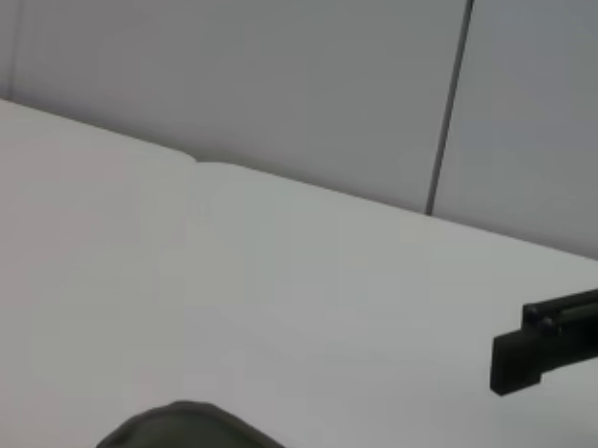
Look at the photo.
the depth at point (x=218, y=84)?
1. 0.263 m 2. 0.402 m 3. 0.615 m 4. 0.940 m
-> 4
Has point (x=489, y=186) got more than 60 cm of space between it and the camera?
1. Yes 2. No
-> 1
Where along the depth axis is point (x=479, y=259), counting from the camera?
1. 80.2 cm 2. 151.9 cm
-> 1
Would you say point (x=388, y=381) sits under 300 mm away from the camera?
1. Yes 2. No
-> 2
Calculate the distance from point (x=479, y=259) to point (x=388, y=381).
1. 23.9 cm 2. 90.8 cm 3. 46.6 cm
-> 1
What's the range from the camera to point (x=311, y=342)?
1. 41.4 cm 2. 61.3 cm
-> 2
